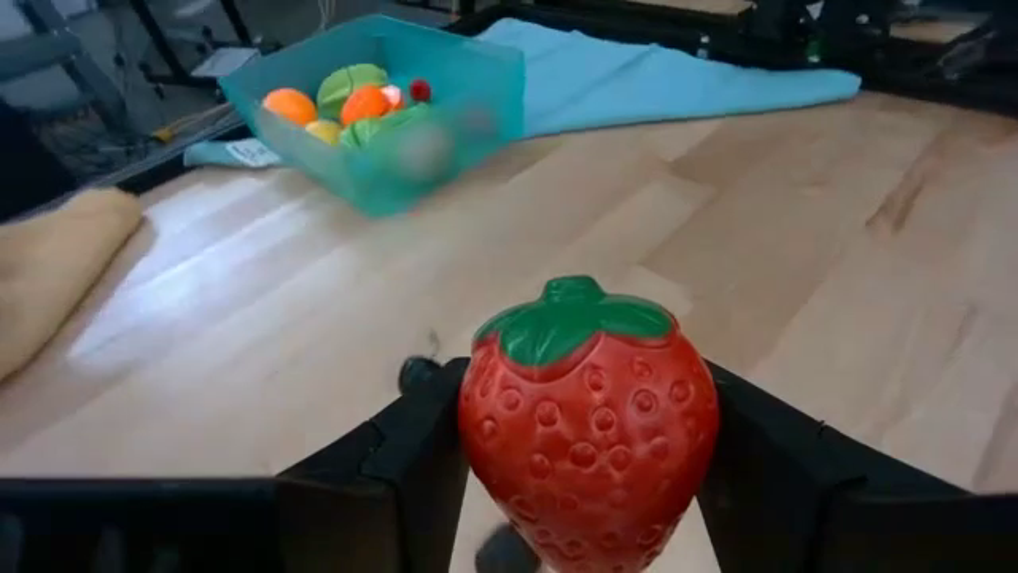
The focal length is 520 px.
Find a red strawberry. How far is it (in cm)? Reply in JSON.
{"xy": [587, 417], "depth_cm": 7.0}
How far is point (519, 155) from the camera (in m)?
0.441
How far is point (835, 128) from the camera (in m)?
0.409
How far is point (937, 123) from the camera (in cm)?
39.7
